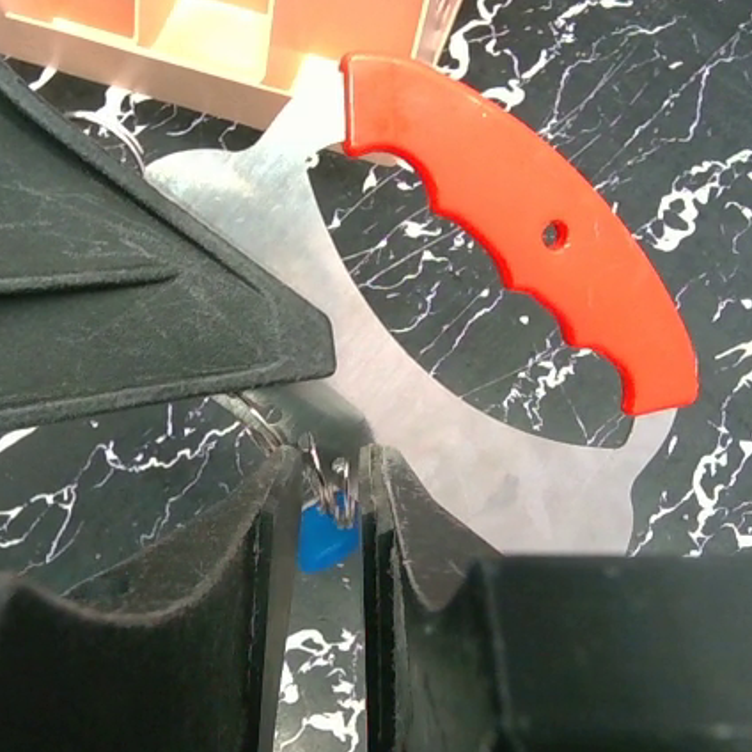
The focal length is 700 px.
From the camera's view, to reach the orange slotted organiser at pixel (201, 27), which way must the red grip travel horizontally? Answer in JSON.
Answer: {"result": "left"}
Does 0.06 m of forward motion overshoot the red grip, in terms of where the gripper's fingertips end up? Answer in JSON.
Answer: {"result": true}
depth check: moving the red grip to the orange slotted organiser at pixel (201, 27), does it go closer to the camera or farther from it? Answer in JSON.
Answer: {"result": "farther"}
Considering only the image's vertical axis, to reach the red grip, which way does the orange slotted organiser at pixel (201, 27) need to move? Answer in JSON.
Answer: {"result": "down"}
